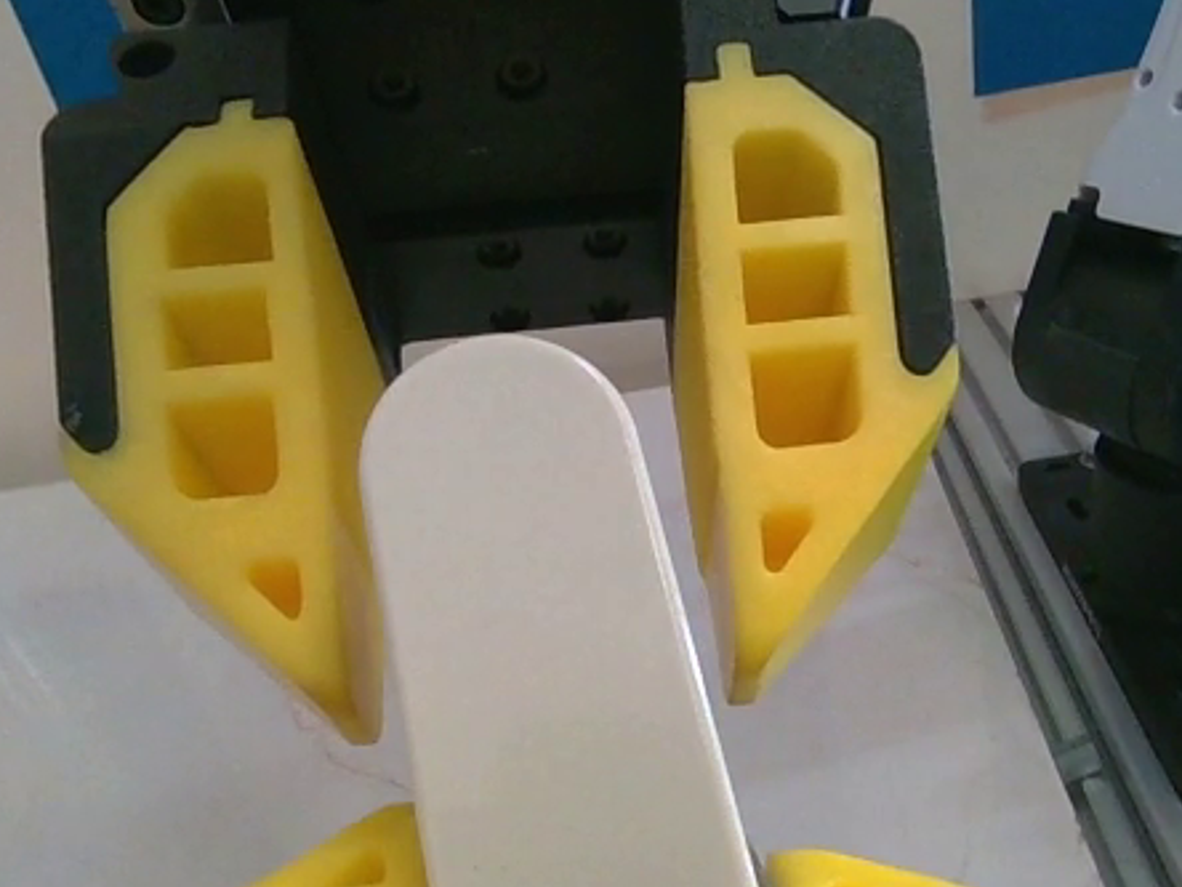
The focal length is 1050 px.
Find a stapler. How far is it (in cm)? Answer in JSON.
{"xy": [541, 661], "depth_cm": 7.5}
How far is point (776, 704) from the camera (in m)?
0.396
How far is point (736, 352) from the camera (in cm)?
10.6
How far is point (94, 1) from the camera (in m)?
0.602
